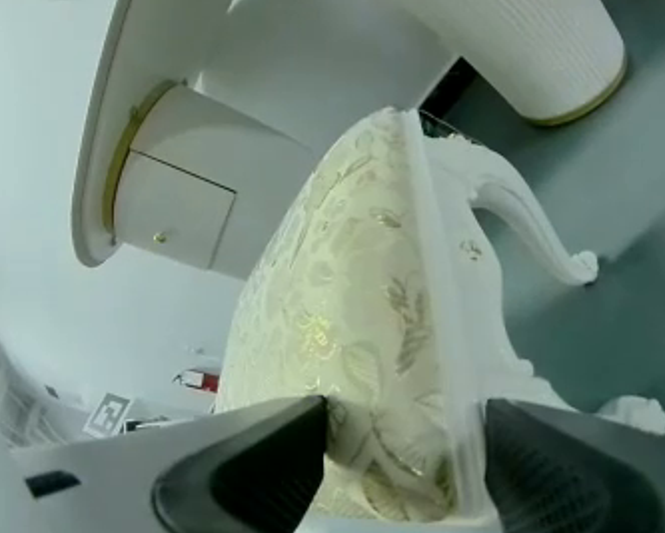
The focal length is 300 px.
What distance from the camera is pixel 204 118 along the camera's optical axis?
1.958ft

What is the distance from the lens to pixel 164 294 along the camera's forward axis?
142.4 centimetres

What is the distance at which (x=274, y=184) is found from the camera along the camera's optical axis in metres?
0.659

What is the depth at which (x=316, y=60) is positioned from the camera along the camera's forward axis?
0.635 metres

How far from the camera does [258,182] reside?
63.9cm

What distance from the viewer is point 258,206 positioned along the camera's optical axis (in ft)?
2.121

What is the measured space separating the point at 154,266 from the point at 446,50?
1345mm

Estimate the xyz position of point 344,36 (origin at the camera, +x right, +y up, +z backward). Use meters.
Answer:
(0.006, 0.518, -0.587)

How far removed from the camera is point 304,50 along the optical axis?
2.042 ft

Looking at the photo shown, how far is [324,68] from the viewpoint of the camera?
645 mm

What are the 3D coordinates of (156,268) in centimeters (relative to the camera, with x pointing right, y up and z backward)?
(-77.6, -1.2, -128.9)

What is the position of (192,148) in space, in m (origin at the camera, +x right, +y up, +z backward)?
(-0.283, 0.228, -0.571)

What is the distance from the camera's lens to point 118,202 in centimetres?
52.1
